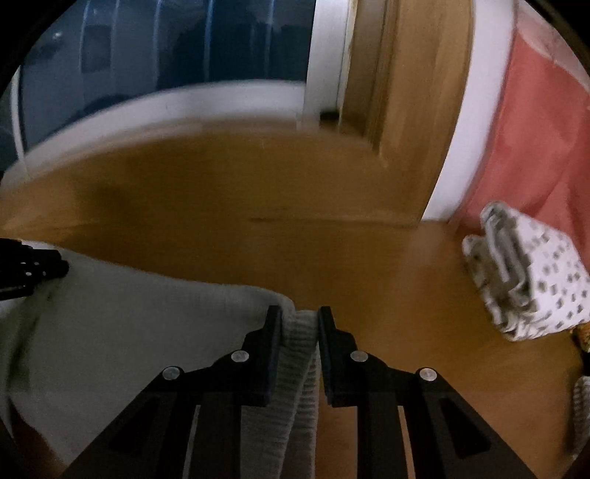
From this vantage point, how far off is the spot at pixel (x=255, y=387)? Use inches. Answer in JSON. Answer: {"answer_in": 2.5}
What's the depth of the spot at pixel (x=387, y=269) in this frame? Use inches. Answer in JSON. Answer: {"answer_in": 7.0}
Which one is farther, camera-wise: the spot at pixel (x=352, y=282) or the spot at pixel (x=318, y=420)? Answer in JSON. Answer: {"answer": "spot at pixel (x=352, y=282)"}
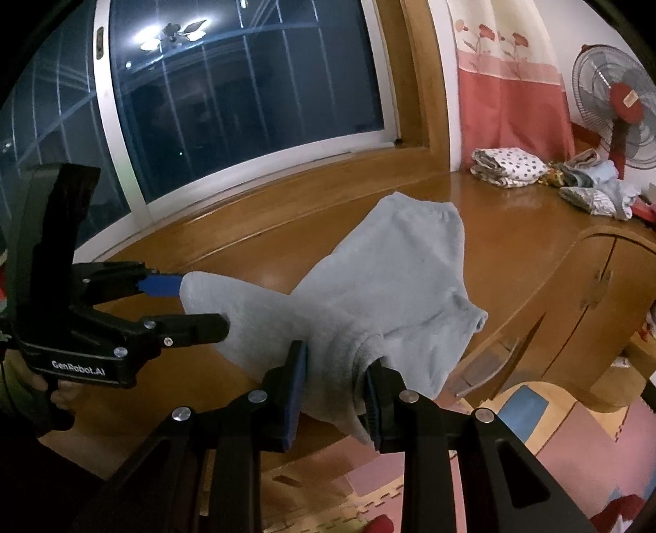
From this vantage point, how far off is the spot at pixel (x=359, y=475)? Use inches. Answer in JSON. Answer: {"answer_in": 25.4}
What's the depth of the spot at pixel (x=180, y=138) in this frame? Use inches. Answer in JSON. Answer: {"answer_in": 15.4}
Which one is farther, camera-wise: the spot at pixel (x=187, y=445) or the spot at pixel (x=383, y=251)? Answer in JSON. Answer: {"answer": "spot at pixel (x=383, y=251)"}
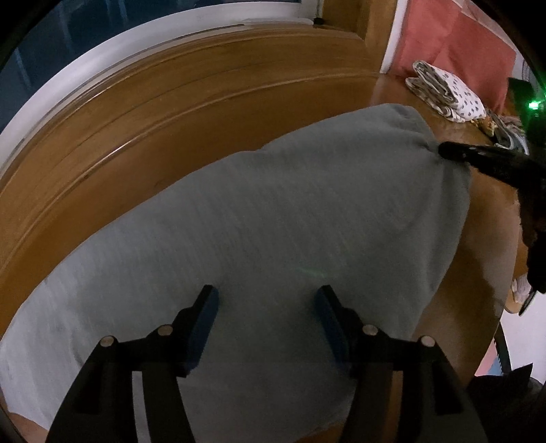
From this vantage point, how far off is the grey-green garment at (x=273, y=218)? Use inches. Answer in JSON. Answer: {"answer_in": 5.7}
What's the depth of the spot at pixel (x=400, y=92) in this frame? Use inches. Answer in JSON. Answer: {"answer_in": 11.3}
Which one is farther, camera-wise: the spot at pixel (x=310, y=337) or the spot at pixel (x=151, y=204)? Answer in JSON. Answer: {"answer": "spot at pixel (x=151, y=204)"}
